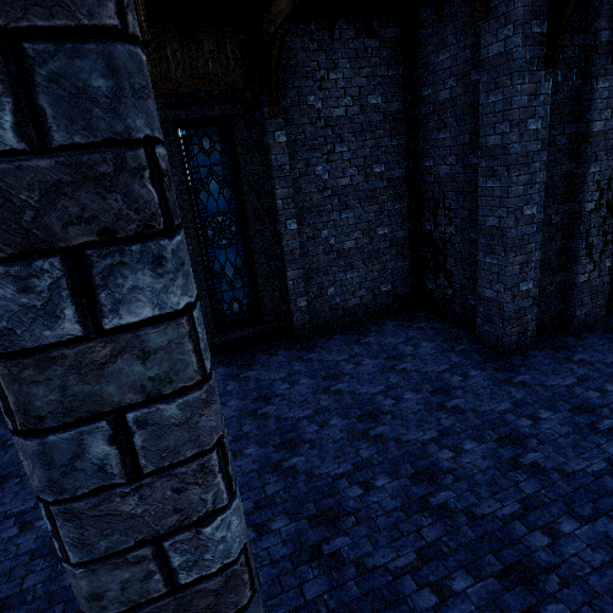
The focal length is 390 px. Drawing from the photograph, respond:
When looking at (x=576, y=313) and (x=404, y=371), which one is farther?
(x=576, y=313)

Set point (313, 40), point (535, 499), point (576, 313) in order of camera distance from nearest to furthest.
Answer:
point (535, 499)
point (313, 40)
point (576, 313)

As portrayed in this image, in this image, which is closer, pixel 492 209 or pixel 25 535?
pixel 25 535

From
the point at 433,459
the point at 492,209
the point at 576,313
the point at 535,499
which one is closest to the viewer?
the point at 535,499

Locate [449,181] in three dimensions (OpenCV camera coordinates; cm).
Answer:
(322, -284, 882)

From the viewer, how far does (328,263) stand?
9810mm

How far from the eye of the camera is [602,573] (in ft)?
13.8

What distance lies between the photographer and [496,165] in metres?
7.23

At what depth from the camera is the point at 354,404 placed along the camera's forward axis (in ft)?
23.9

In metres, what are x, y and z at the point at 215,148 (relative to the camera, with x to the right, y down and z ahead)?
(-2.02, -3.52, 8.45)

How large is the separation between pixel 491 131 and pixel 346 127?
3.20 m

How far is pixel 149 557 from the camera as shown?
1.11m

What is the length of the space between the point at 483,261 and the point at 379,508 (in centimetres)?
530

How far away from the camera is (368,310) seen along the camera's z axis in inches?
420

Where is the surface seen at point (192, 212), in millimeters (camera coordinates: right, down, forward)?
(-2573, -2141, 8635)

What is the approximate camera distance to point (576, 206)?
315 inches

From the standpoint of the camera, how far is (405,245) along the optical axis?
10.5 m

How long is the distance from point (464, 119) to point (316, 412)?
6.59 m

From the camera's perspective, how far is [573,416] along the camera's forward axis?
639 centimetres

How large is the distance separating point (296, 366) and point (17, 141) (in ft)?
27.1

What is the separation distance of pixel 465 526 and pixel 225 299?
264 inches

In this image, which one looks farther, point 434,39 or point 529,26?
point 434,39

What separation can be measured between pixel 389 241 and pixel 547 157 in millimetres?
3850
